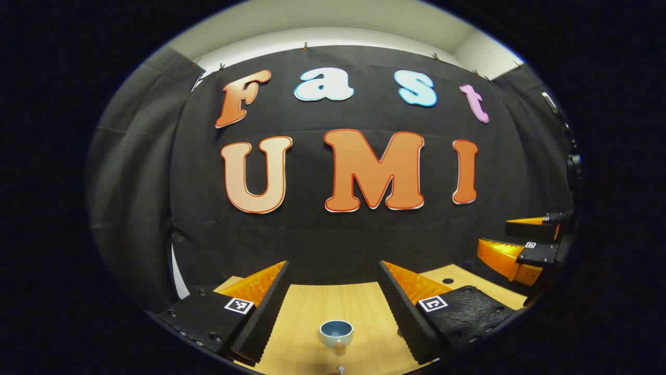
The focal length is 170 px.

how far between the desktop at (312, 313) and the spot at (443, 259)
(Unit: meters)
0.565m

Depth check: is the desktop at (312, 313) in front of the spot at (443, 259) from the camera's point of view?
Yes

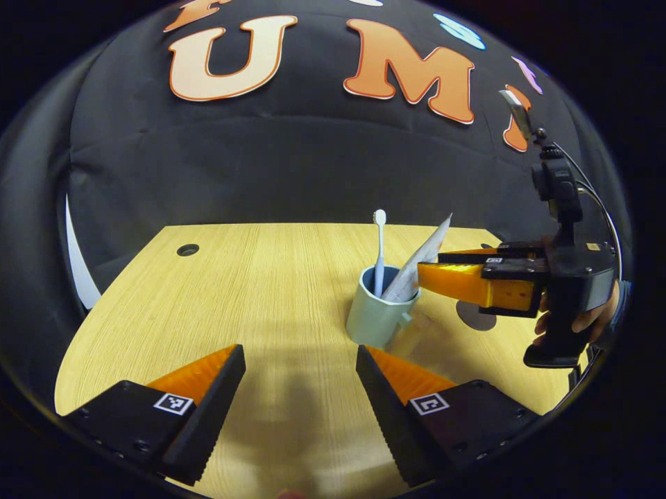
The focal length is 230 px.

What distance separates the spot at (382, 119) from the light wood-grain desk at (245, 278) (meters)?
0.506m

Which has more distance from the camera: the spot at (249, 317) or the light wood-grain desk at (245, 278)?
The light wood-grain desk at (245, 278)

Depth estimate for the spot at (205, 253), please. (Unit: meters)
0.433m

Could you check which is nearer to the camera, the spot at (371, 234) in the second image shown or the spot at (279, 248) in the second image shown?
The spot at (279, 248) in the second image shown

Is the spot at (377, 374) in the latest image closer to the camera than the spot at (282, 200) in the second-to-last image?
Yes

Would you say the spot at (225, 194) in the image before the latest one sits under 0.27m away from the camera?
No

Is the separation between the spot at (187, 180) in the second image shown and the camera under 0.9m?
Yes

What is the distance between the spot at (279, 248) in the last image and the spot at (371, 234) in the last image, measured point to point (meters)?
0.245m

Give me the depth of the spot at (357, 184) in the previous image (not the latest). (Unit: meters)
0.525m

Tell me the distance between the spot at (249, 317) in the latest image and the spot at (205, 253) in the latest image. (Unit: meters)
0.227m

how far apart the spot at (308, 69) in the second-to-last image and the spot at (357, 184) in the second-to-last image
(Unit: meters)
0.574m

